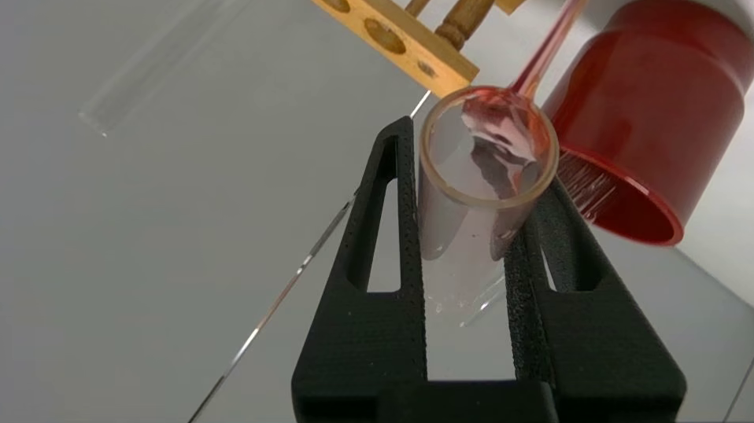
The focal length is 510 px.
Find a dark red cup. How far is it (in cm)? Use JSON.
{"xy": [642, 107], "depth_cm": 20.0}
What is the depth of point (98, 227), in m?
0.377
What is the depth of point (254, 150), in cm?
40.4
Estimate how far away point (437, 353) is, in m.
0.424
